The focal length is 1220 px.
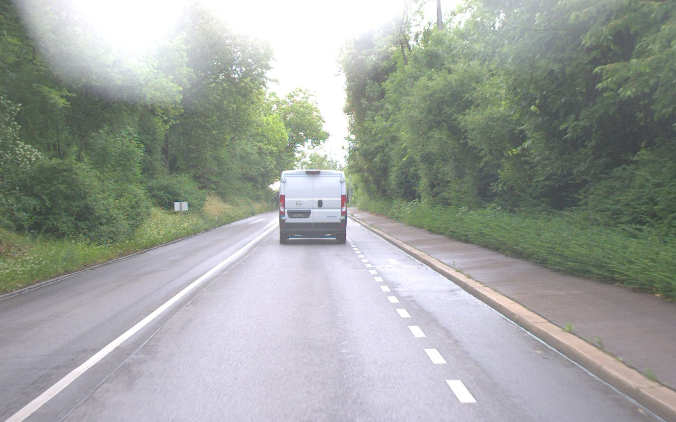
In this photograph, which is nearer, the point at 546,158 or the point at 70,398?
the point at 70,398

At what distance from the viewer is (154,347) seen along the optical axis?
11.8 m

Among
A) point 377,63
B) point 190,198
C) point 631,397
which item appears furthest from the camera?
point 377,63

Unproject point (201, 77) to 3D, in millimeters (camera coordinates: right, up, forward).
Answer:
(-7857, 7650, 69731)

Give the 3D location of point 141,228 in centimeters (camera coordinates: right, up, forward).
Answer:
(-597, -52, 3689)

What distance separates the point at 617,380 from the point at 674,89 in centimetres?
808

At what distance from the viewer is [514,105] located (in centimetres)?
2424

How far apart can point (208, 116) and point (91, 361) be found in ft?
212

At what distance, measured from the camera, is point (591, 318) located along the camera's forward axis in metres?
12.9

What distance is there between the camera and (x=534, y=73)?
62.7 ft

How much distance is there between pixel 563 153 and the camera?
24840 mm

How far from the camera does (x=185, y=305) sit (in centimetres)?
1621

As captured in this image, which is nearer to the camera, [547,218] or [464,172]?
[547,218]

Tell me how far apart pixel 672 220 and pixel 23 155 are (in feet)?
66.3

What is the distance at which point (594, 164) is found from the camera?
22.2m

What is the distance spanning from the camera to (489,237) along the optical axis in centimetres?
2843

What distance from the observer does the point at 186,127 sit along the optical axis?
72848mm

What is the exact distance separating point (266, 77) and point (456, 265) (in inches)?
2270

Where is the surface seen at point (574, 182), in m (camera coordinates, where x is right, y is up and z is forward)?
(4.98, 0.60, 25.59)

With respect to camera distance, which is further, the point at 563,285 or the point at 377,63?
the point at 377,63

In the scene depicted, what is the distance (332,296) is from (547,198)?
1157 centimetres

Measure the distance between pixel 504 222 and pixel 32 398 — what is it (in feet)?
60.1

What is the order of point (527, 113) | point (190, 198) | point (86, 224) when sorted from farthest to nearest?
point (190, 198)
point (86, 224)
point (527, 113)
